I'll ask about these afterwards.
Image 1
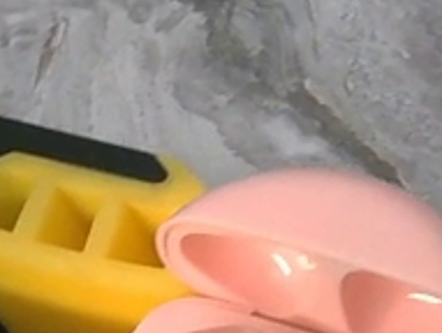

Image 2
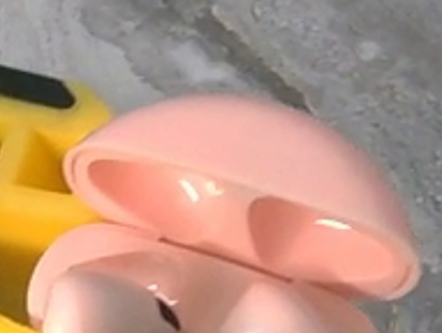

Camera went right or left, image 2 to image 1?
left
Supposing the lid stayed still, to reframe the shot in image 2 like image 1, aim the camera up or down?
up
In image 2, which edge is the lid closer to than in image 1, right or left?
left
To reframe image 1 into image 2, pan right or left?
right
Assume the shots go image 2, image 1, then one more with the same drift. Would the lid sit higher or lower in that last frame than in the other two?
lower
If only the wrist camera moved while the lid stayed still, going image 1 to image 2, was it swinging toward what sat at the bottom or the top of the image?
the bottom
